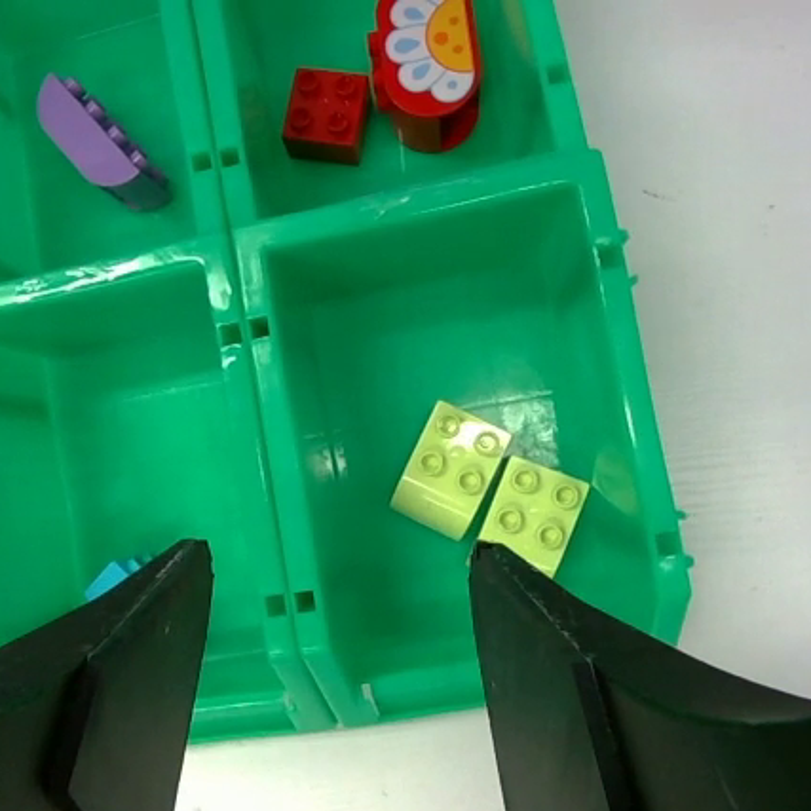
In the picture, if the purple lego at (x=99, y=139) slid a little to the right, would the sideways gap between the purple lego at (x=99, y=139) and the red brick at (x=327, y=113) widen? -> no
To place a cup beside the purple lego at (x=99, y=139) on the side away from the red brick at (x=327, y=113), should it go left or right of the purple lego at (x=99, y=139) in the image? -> left
